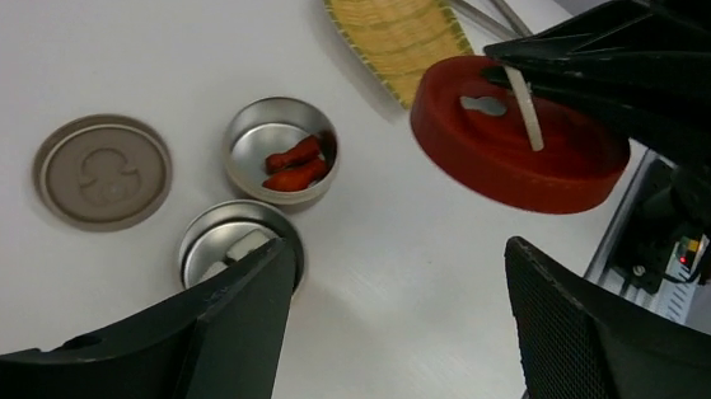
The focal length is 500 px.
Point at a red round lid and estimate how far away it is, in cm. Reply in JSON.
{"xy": [466, 121], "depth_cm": 24.4}
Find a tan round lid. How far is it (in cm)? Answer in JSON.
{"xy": [101, 172], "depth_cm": 46.6}
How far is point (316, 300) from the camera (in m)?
0.481
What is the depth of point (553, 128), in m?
0.253
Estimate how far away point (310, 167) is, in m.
0.508
